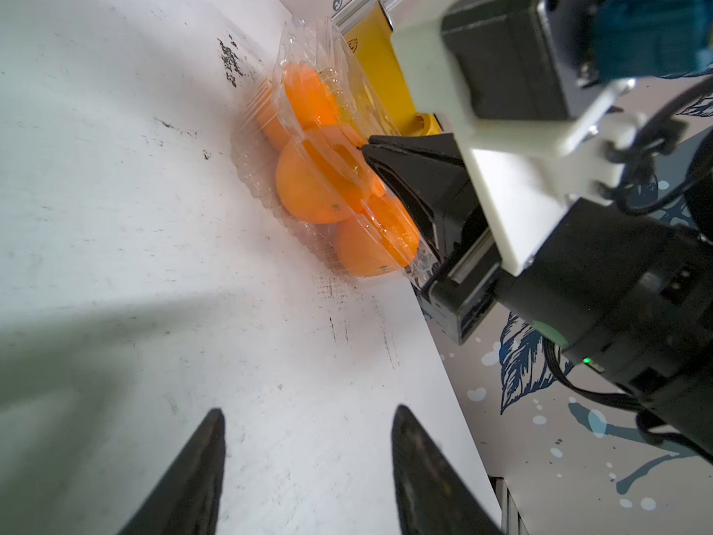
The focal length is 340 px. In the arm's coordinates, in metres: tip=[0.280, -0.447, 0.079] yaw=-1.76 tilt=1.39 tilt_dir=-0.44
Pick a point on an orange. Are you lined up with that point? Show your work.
Orange: at (370, 257)
Where the gripper would land if it went straight down: (160, 461)
Error right in the image ≈ 0.112 m
Error up in the image ≈ 0.147 m
Image right, in the arm's axes = (cos(yaw), sin(yaw)) = (cos(-1.76), sin(-1.76)) = (-0.188, -0.982)
Image up, in the arm's axes = (-sin(yaw), cos(yaw)) = (0.982, -0.188)
Move = error right · image right + error up · image up = 0.112 · (-0.188, -0.982) + 0.147 · (0.982, -0.188) = (0.123, -0.138) m
Goal = tip + move = (0.280, -0.447) + (0.123, -0.138) = (0.403, -0.585) m
Length of the move = √(0.123² + (-0.138)²) = 0.185 m
Lined up (within 0.02 m)? 0.185 ≥ 0.02, so no
